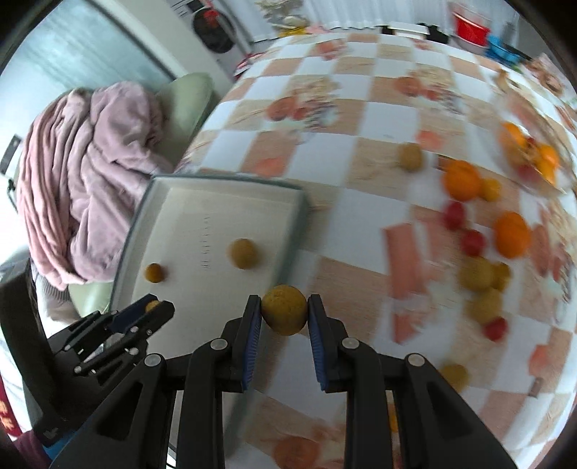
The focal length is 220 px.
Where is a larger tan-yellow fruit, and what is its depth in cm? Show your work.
Position in the image: (284, 309)
Edges: (282, 284), (286, 336)
Apparent size = √((286 - 282)² + (336 - 284)²) = 52 px
Actual size ≈ 2.8 cm
Depth = focal length × actual size / apparent size = 220 × 2.8 / 52 = 11.8 cm
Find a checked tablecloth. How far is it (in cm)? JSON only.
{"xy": [325, 152], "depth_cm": 20.9}
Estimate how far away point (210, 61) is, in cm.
90.8
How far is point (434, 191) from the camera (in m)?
0.157
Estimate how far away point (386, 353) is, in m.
0.139
